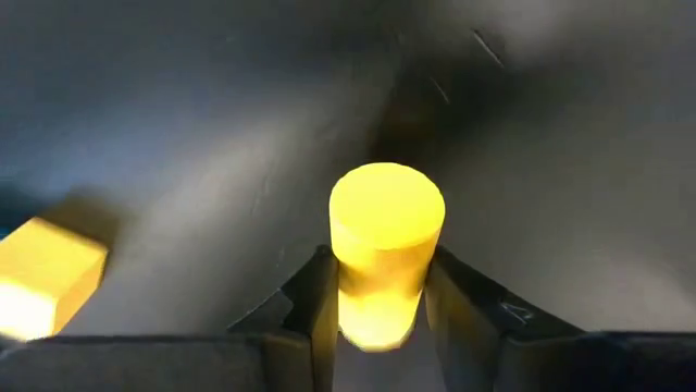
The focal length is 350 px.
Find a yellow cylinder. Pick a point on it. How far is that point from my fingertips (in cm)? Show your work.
Where the fingertips would meet: at (383, 261), depth ≈ 11.0 cm
Yellow cylinder: at (387, 201), depth ≈ 8.9 cm
Ahead = object depth - fingertip depth = 8.9 - 11.0 = -2.1 cm
Right of the fingertips ≈ -0.1 cm
Down from the fingertips ≈ -1.9 cm
Distance = √(ahead² + right² + down²) = √((-2.1)² + (-0.1)² + (-1.9)²) = 2.8 cm
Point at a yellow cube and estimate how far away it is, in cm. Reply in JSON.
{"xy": [51, 260], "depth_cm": 13.0}
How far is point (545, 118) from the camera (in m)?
0.097
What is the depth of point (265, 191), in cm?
11.6
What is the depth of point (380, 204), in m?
0.088
